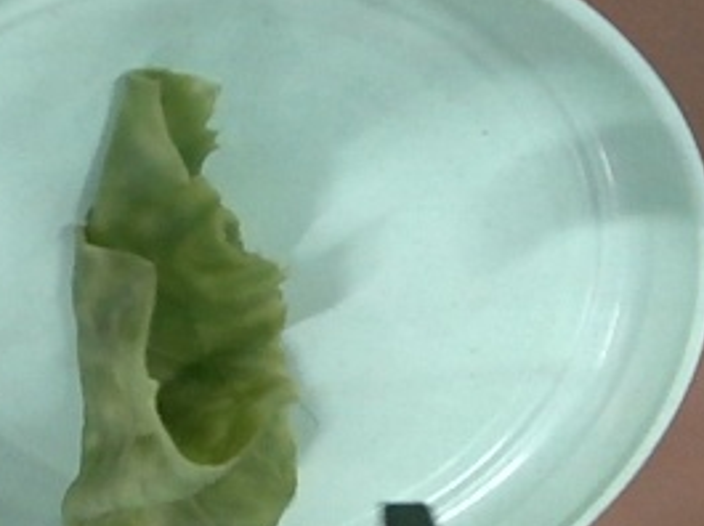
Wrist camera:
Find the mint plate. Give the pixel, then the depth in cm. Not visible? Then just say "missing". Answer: x=535, y=160, 19 cm
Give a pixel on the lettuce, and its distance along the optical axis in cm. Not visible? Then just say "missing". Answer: x=176, y=359, 19 cm
